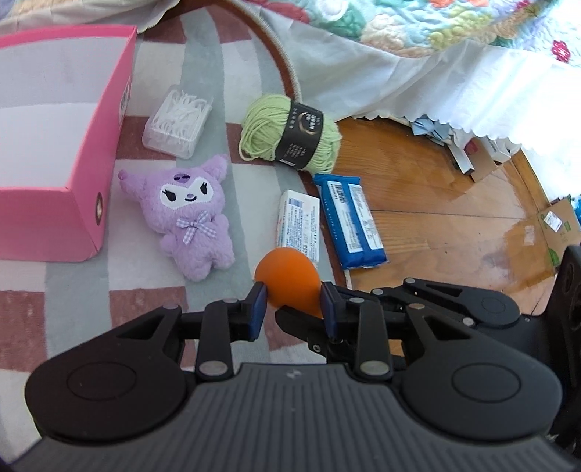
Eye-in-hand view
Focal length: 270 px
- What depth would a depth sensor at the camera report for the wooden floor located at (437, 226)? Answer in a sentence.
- The depth at the wooden floor located at (437, 226) is 18.3 inches.
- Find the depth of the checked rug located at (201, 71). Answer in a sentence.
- The checked rug located at (201, 71) appears at a camera distance of 12.6 inches.
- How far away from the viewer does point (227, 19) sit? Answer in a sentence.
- The distance between the lens and point (227, 19) is 10.6 inches.
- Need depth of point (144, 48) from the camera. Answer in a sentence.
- The distance between the lens and point (144, 48) is 10.8 inches.
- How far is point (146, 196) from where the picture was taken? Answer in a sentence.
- From the lens, point (146, 196) is about 8.1 inches away.
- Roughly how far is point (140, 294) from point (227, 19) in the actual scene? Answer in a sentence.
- Point (140, 294) and point (227, 19) are 13.4 inches apart.
